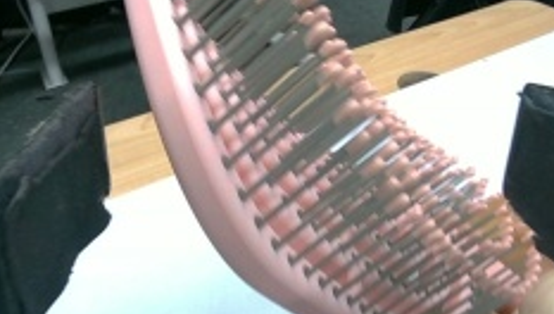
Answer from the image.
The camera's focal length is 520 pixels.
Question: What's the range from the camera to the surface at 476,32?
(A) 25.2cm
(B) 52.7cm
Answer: B

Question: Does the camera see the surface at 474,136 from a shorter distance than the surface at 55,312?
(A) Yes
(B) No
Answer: B

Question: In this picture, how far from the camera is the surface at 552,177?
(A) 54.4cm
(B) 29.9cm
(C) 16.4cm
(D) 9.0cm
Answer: D

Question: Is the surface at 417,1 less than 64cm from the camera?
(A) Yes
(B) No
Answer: B

